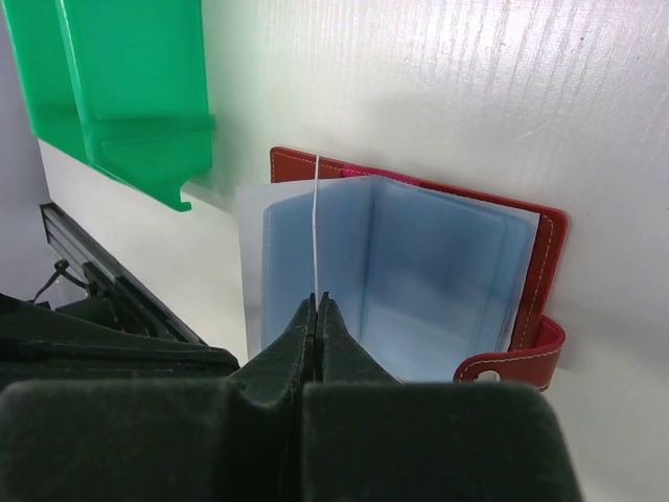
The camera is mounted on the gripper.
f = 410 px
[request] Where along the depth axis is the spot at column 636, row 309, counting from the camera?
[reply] Looks like 0.134 m.
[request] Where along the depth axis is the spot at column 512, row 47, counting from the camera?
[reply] Looks like 0.139 m.
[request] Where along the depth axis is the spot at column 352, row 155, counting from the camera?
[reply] Looks like 0.199 m.
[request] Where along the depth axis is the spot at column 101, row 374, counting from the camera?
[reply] Looks like 0.134 m.
